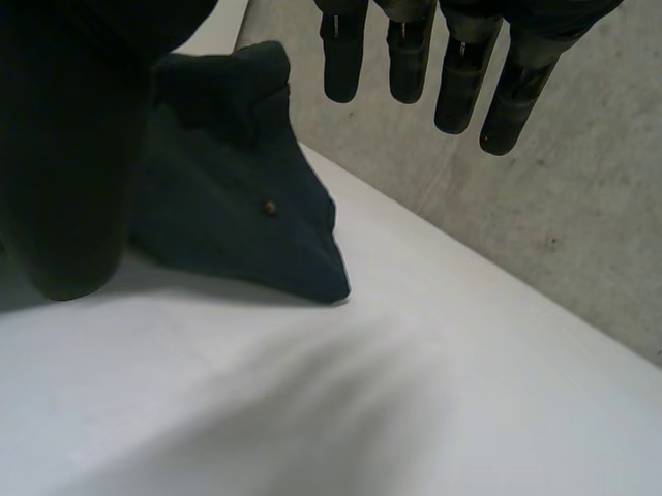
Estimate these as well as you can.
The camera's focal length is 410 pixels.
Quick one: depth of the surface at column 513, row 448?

Close to 26.8cm.

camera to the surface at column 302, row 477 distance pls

About 18.7cm.

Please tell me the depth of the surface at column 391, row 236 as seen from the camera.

About 55.2cm.

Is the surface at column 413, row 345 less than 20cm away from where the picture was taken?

no

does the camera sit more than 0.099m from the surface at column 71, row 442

yes

